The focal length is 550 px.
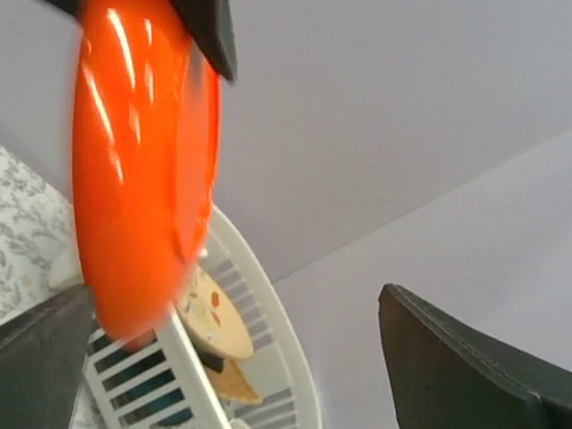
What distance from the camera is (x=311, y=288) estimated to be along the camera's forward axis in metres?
0.925

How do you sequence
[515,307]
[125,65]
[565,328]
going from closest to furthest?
1. [125,65]
2. [565,328]
3. [515,307]

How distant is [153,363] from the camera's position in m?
0.564

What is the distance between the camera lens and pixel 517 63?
777 millimetres

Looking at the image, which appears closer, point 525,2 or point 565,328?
point 565,328

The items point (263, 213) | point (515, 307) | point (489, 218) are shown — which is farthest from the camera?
point (263, 213)

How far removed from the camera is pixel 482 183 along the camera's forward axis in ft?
2.844

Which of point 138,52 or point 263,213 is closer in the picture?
point 138,52

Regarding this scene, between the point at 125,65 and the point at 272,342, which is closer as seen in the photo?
the point at 125,65

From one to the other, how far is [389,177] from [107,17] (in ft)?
2.488

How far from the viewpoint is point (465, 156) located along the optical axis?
0.862 metres

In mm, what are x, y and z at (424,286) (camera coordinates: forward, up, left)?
(809, -105, -199)

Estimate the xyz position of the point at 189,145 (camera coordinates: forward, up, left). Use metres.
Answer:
(0.169, 0.022, 0.030)

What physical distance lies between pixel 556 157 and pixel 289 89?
0.403m

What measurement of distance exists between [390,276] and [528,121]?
12.05 inches

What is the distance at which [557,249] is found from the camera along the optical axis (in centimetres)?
73.4

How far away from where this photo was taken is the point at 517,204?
2.656 ft

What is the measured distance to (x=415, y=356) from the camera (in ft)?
0.388

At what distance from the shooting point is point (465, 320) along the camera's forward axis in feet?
2.432

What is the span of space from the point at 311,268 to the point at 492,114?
0.373 metres

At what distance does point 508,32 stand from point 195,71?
2.248 feet

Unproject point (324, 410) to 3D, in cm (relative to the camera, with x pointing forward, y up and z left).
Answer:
(76.8, -27.6, -5.3)

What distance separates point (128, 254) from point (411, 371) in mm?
78
